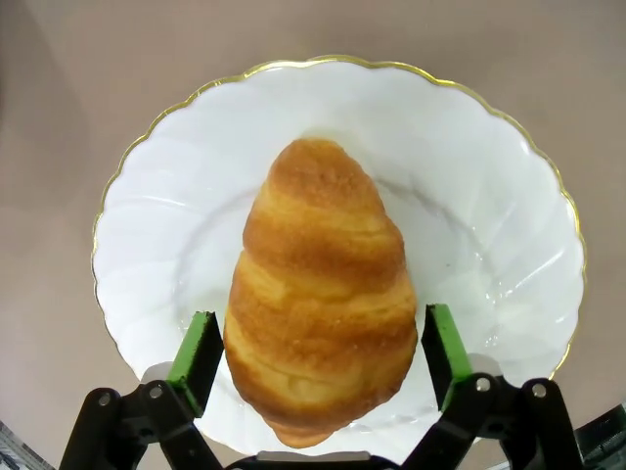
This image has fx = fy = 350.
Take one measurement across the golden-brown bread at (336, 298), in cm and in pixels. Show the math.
Physical size ≈ 5.9 cm
Endpoints: (233, 278), (414, 314)
Size in the image = sqrt((414 - 233)^2 + (314 - 278)^2) = 185 px
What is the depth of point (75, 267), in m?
0.160
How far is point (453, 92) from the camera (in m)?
0.092
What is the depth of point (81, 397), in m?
0.224
